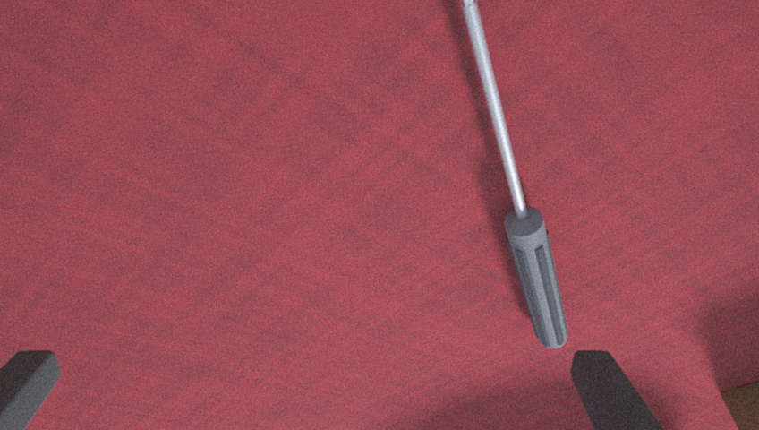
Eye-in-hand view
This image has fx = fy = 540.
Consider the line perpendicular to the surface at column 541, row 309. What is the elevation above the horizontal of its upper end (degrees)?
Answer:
82
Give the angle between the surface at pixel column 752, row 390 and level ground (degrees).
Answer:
90
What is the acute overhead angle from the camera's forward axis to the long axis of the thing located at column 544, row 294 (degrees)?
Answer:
15
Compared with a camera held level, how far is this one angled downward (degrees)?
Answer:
42
